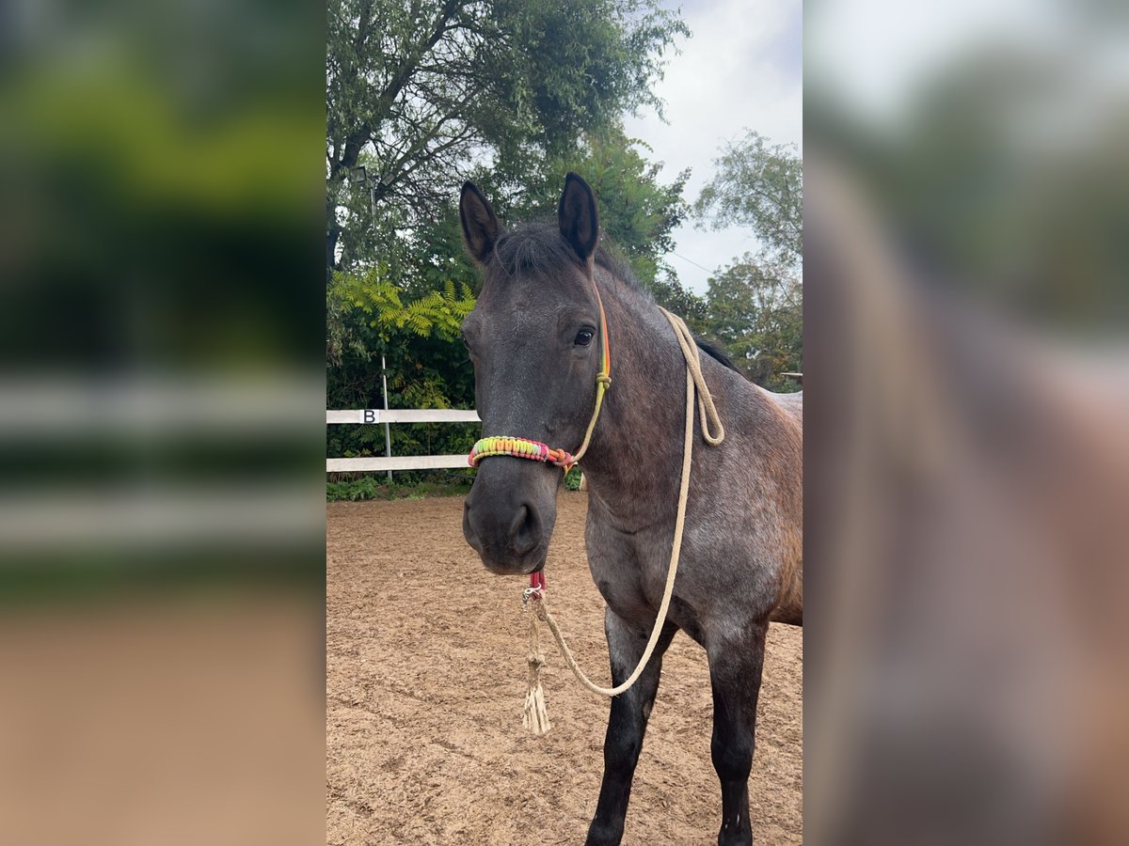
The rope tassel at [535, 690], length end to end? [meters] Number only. 0.28
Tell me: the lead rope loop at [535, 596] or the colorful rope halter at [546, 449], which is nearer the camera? colorful rope halter
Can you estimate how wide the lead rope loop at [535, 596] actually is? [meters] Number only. 0.29
